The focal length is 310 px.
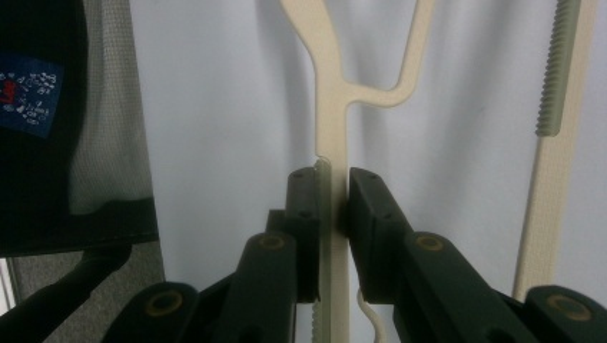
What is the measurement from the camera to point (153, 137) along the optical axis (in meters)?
0.160

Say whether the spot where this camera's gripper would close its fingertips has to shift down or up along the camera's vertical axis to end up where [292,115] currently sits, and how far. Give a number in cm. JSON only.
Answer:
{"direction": "up", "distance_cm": 3.5}

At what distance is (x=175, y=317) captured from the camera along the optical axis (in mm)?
51

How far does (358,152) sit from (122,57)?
174 mm

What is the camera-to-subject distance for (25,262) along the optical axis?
754mm

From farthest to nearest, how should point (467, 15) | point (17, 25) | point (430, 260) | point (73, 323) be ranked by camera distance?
point (73, 323), point (17, 25), point (467, 15), point (430, 260)

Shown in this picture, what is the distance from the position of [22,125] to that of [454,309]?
0.263 m

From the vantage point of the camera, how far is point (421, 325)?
6.0cm

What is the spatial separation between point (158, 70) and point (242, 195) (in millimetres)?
76

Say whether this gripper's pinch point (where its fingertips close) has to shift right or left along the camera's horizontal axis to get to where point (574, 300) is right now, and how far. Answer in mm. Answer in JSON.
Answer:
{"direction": "right", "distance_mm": 40}

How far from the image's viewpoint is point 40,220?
0.247 m

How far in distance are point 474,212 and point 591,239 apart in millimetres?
60

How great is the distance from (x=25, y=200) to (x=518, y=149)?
0.319 m

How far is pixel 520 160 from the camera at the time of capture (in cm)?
15.3

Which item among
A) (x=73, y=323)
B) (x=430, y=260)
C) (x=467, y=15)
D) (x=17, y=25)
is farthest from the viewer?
(x=73, y=323)

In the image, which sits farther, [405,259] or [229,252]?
[229,252]

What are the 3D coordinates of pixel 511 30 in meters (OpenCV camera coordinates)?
(0.100, -0.067, 0.147)

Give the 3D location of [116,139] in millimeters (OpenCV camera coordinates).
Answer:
(-135, -23, 225)

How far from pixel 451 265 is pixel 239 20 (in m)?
0.144

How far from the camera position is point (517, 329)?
47mm

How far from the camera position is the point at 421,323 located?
60mm

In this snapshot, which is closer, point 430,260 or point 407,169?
point 430,260

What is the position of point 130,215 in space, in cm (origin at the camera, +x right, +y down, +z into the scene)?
(-16.3, 4.2, 29.4)

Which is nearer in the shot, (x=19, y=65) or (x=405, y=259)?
(x=405, y=259)

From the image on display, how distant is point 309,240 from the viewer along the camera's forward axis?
0.243ft

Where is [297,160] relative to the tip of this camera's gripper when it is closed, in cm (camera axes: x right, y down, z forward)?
(-1.2, -1.2, 4.5)

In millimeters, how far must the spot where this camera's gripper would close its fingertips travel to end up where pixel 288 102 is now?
61
